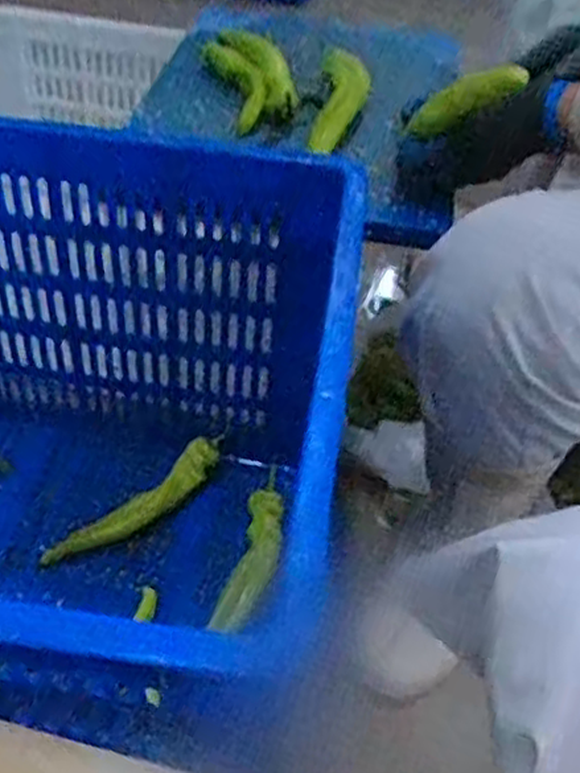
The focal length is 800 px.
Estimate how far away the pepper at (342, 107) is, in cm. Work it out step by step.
Opposite edges: (345, 50), (325, 154)
True size: about 12.5 cm
Size in the image = sqrt((345 - 325)^2 + (154 - 50)^2) = 106 px
Depth = focal length * true size / size in the image = 800 * 12.5 / 106 = 94.3 cm
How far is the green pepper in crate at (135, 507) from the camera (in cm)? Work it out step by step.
Opposite edges: (47, 566), (217, 439)
True size: about 22.4 cm
Size in the image = sqrt((217 - 47)^2 + (566 - 439)^2) = 212 px
Depth = focal length * true size / size in the image = 800 * 22.4 / 212 = 84.5 cm
